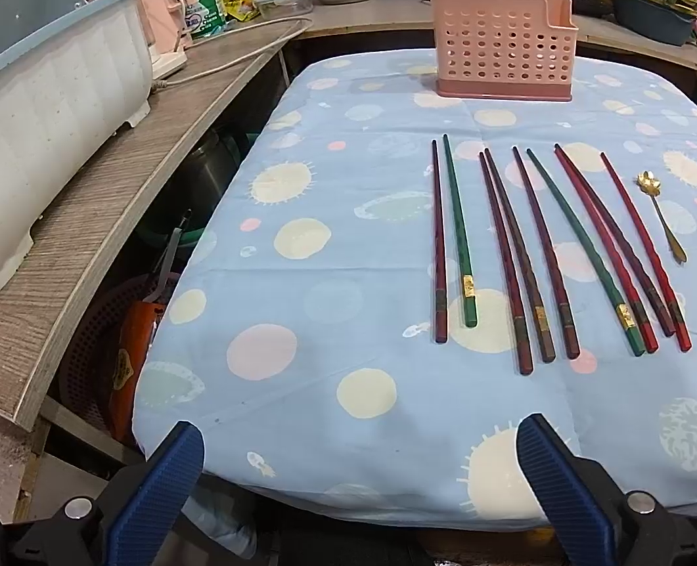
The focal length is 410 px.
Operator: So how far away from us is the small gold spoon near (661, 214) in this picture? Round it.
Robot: 12 in
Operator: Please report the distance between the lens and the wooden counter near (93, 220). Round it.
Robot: 12 in
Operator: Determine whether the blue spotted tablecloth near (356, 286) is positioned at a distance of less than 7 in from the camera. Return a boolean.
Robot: false
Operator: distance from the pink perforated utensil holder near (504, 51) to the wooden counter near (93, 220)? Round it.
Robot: 19 in
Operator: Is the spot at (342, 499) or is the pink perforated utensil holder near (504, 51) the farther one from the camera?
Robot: the pink perforated utensil holder near (504, 51)
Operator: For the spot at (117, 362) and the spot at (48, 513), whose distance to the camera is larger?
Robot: the spot at (117, 362)
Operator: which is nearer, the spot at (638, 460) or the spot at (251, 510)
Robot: the spot at (638, 460)
